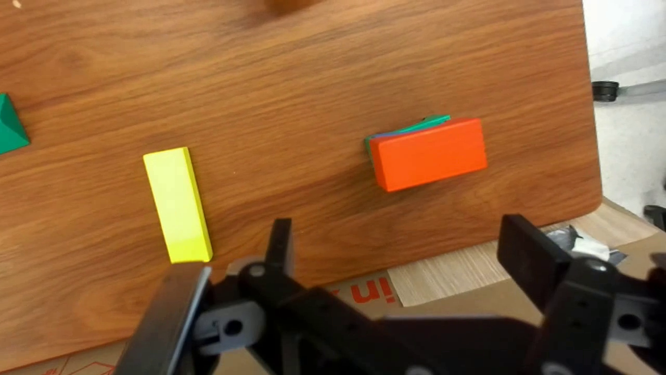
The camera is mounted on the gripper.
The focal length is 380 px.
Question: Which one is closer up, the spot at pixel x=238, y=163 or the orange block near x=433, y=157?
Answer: orange block near x=433, y=157

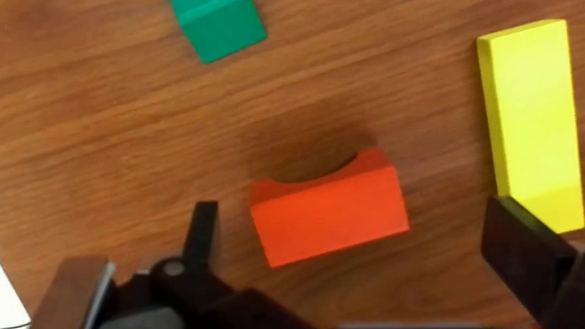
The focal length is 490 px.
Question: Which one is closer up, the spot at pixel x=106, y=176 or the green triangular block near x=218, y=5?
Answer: green triangular block near x=218, y=5

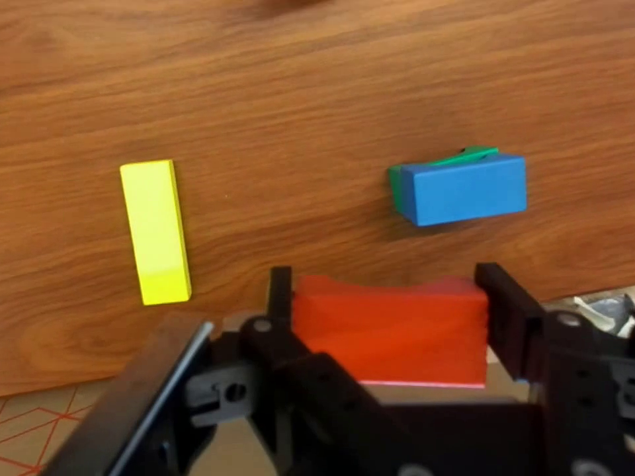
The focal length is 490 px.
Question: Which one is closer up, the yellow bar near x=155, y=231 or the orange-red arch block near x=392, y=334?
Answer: orange-red arch block

